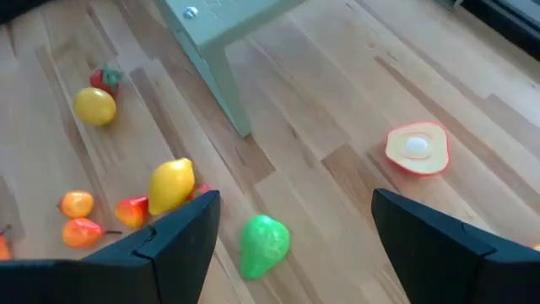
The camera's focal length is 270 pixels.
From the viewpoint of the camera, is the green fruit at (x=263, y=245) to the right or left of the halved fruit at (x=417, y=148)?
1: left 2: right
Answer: 1
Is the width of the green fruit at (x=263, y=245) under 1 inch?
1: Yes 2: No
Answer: 2
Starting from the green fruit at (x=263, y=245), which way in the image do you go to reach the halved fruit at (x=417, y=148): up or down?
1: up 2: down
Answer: 1
